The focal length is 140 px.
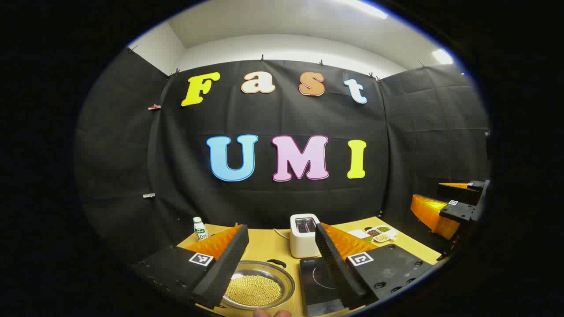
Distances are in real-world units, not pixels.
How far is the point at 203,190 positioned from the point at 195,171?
150 mm

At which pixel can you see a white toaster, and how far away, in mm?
(303, 235), 456 mm

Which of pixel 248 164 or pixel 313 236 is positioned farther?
pixel 248 164

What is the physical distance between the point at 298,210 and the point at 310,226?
35.7cm

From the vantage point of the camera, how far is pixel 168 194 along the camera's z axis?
718mm

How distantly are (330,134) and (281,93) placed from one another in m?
0.458

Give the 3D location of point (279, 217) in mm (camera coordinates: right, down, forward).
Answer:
(-39, 423, 891)

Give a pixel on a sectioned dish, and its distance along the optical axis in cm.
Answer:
(380, 233), 50.2 cm

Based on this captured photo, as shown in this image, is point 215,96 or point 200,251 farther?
point 215,96

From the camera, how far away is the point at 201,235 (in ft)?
1.558

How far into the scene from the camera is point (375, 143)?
0.908 meters

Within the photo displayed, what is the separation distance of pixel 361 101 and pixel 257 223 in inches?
50.14

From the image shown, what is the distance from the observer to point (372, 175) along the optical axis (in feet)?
3.014

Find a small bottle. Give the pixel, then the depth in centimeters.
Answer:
(200, 229), 48.1 centimeters

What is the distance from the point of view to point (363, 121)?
896 millimetres

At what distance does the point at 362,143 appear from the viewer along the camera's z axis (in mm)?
903

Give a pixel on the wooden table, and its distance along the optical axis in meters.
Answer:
(264, 246), 0.583 meters

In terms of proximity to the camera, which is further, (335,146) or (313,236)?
(335,146)

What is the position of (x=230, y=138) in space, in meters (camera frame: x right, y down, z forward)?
(-0.345, -0.163, 0.845)

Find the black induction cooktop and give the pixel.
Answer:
[317, 281]

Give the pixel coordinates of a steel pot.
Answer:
[286, 281]

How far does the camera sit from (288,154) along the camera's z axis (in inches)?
34.65

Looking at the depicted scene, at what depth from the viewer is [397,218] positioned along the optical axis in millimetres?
764
